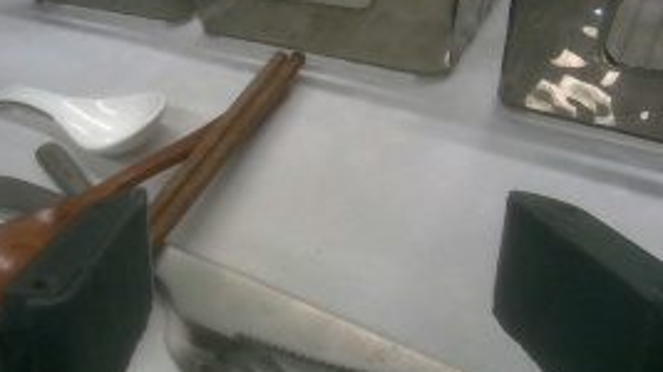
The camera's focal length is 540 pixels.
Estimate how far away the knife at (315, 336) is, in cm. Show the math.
Real size ≈ 1.5 cm
Edges: (306, 359), (326, 314)
Size in pixels = √((326 - 306)² + (359 - 314)²) = 49 px
Distance from the camera = focal length · real size / size in pixels = 540 · 1.5 / 49 = 16.5 cm
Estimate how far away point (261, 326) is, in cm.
16.5
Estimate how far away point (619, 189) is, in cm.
19.5
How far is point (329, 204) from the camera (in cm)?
21.5
